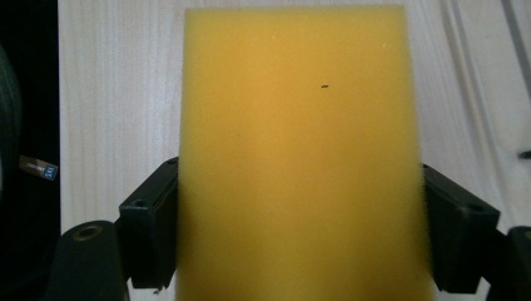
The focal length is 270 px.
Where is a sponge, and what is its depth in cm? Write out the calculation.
Position in the image: (301, 156)
Opposite edges: (180, 153), (418, 153)
Size in pixels = 418 − 180 = 238 px
Actual size ≈ 6.7 cm
Distance = focal length × actual size ÷ size in pixels = 270 × 6.7 ÷ 238 = 7.6 cm
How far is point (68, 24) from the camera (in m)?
0.16
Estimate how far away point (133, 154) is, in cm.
14.4
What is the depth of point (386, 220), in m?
0.07
